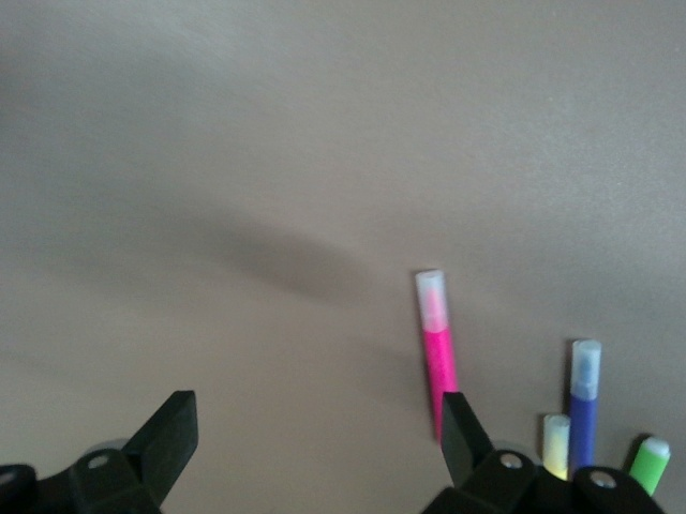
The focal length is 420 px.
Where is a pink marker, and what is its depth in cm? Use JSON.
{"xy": [437, 354], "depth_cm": 26.1}
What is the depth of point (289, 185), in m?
0.24
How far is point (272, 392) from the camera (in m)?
0.28
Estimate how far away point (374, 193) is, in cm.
24.1
